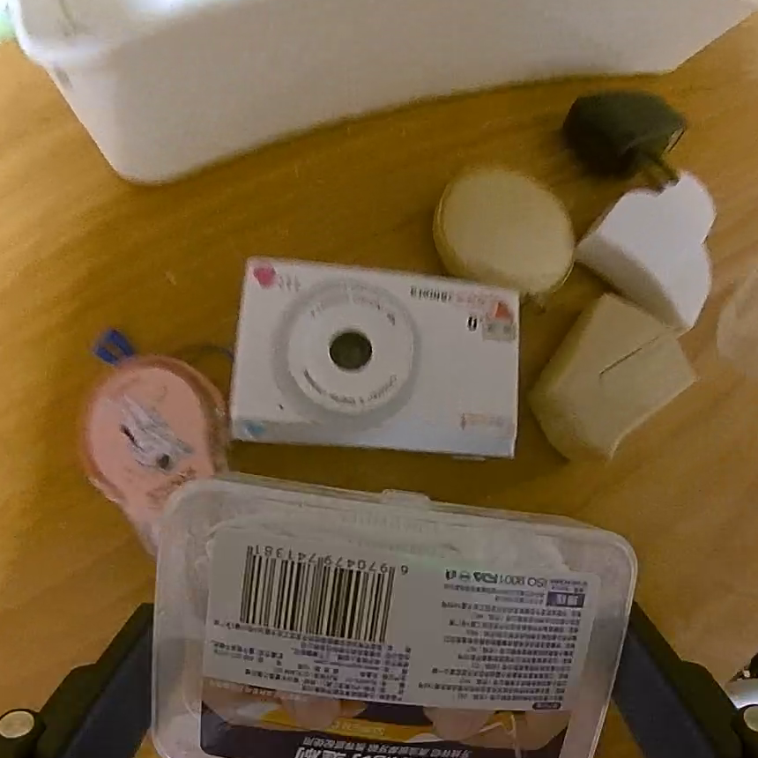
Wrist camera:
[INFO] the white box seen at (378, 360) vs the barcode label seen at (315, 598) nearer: The barcode label.
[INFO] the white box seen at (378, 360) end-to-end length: 0.084 m.
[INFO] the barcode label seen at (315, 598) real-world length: 0.025 m.
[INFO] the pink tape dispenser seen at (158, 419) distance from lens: 0.145 m.
